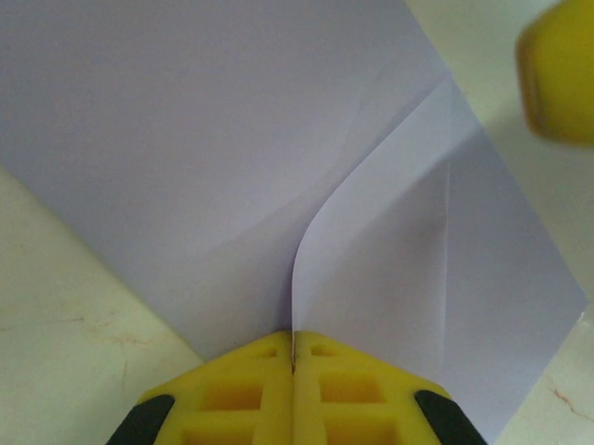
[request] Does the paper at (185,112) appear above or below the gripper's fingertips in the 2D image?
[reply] above
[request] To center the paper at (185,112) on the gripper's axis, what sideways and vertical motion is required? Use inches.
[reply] left 1.0; up 2.1
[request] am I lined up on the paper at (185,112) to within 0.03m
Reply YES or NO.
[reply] NO
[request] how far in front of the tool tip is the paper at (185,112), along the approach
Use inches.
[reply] 0.6
